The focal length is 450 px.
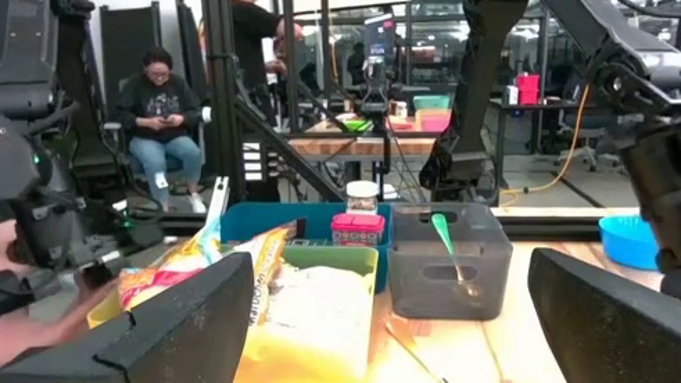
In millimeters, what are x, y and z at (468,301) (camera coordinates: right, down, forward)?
(140, 121, 488)

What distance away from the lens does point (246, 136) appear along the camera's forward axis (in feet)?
2.625

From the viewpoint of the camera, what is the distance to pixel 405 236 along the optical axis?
2.164 feet

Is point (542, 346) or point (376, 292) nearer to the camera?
point (542, 346)

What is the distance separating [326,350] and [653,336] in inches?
13.55

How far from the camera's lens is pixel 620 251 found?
614mm

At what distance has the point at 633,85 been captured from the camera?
36.3cm

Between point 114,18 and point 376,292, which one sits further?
point 114,18

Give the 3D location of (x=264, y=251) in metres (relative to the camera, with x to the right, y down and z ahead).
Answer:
(-0.089, 0.071, 0.533)

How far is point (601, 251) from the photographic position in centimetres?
66.4

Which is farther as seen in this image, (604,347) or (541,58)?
(541,58)

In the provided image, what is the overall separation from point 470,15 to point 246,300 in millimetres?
566

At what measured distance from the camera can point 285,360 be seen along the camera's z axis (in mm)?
391

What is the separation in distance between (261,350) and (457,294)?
0.220 meters

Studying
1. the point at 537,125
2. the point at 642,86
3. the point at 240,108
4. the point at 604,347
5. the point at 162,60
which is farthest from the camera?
the point at 537,125

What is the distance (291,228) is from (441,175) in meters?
0.241

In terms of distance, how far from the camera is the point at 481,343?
452 millimetres

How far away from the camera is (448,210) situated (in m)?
0.659

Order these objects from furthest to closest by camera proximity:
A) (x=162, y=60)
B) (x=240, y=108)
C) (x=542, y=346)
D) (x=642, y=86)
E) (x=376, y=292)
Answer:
(x=162, y=60) > (x=240, y=108) > (x=376, y=292) > (x=542, y=346) > (x=642, y=86)

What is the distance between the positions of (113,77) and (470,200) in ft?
12.083

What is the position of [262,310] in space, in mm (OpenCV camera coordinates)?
(-71, 110, 420)

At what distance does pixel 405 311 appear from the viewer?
50.5 cm

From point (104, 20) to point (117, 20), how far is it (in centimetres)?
10.7
